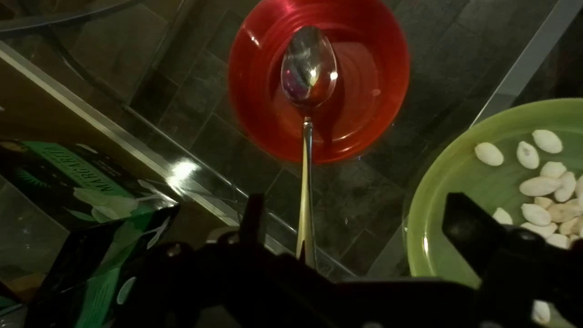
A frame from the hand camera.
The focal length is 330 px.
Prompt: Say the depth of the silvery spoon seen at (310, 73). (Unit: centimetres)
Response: It's roughly 24.1 centimetres from the lens.

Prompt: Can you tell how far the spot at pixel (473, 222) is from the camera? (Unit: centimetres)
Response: The camera is 13.5 centimetres from the spot at pixel (473, 222).

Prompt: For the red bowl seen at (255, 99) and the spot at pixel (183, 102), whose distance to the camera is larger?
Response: My answer is the spot at pixel (183, 102).

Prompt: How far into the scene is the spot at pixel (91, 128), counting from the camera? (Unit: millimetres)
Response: Close to 1112 millimetres.

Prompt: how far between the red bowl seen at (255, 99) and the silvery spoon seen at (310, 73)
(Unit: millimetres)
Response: They're about 50 millimetres apart.

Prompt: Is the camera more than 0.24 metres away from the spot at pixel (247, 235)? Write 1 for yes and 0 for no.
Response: 0

